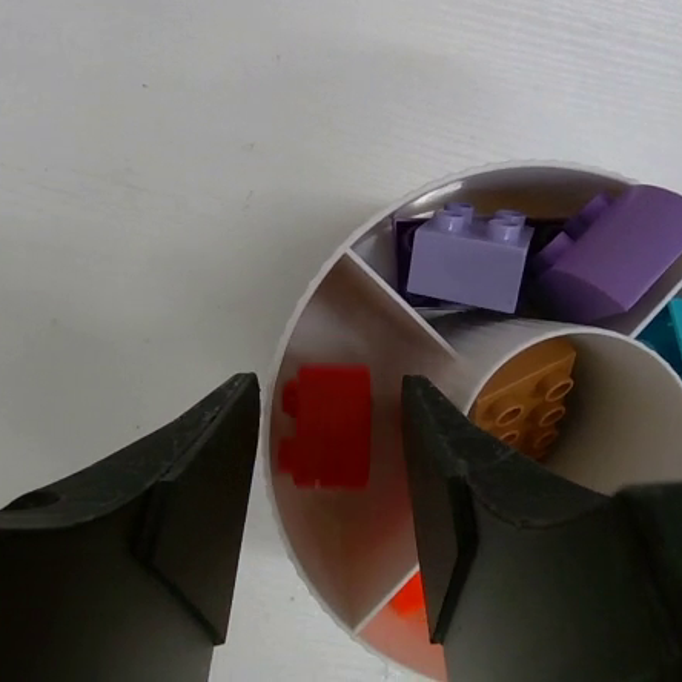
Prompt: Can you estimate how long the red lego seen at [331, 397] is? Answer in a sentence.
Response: The actual length of the red lego seen at [331, 397] is close to 3.2 centimeters.

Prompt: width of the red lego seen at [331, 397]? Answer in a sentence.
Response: In reality, the red lego seen at [331, 397] is 2.0 centimeters wide.

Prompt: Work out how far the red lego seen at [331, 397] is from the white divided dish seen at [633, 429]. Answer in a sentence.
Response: The distance from the red lego seen at [331, 397] to the white divided dish seen at [633, 429] is 8.0 centimeters.

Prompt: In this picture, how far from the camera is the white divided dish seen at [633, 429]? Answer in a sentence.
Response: The photo places the white divided dish seen at [633, 429] at a depth of 15.7 centimeters.

